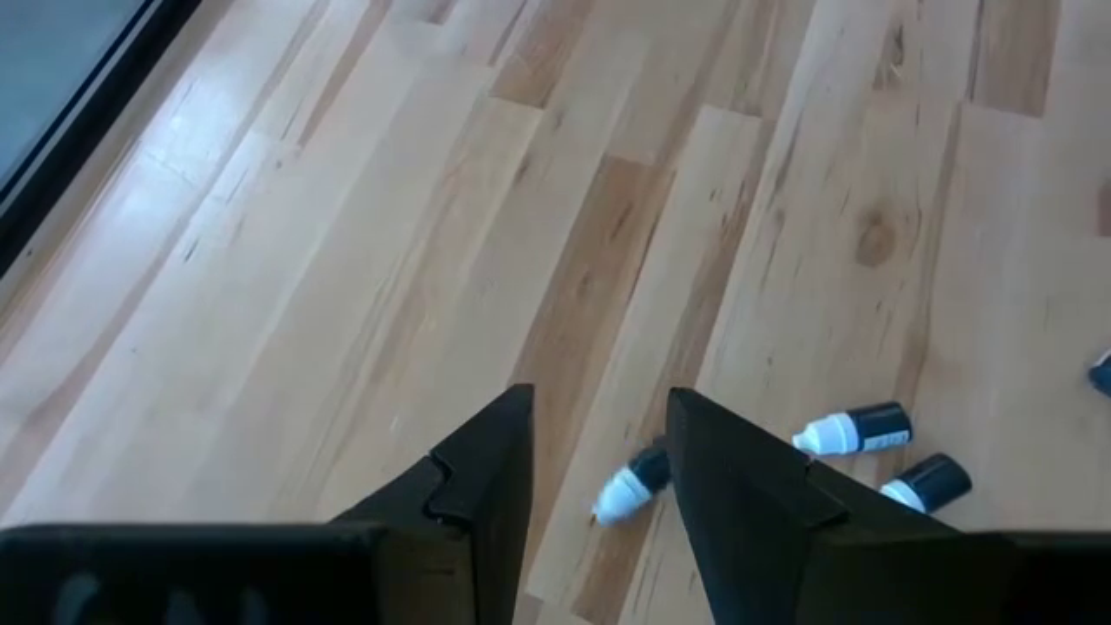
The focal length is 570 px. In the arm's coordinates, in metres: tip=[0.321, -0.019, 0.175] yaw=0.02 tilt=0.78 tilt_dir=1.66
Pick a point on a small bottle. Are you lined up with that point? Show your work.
Small bottle: pixel (870, 427)
Where the gripper would land if it went straight down: (606, 509)
Error right in the image ≈ 0.118 m
Error up in the image ≈ 0.032 m
Image right, in the arm's axes = (cos(yaw), sin(yaw)) = (cos(0.02), sin(0.02)) = (1.000, 0.020)
Image up, in the arm's axes = (-sin(yaw), cos(yaw)) = (-0.020, 1.000)
Move = error right · image right + error up · image up = 0.118 · (1.000, 0.020) + 0.032 · (-0.020, 1.000) = (0.117, 0.034) m
New position = tip + move = (0.321, -0.019) + (0.117, 0.034) = (0.438, 0.015) m
Distance to move = √(0.117² + 0.034²) = 0.122 m
Lined up (within 0.02 m)? 0.122 ≥ 0.02, so no
